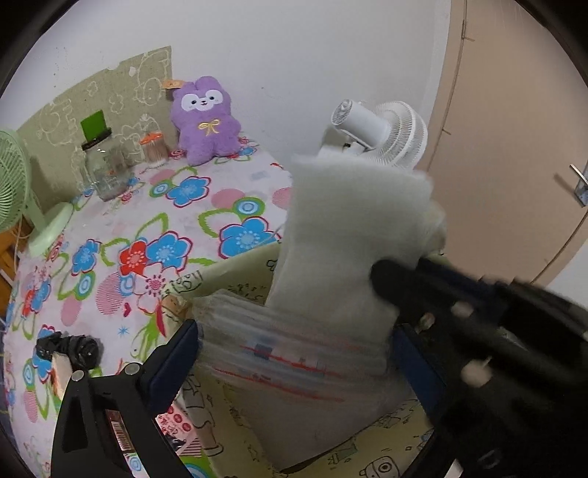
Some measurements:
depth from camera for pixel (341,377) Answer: It's about 9.8 centimeters away.
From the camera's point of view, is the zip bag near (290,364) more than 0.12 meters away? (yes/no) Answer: no
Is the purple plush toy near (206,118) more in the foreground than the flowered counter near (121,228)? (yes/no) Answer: no
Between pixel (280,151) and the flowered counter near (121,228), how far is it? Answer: They're about 52.1 centimeters apart.
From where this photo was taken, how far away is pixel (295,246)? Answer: Its depth is about 10.9 centimeters.
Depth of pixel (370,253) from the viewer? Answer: Roughly 9.9 centimeters.
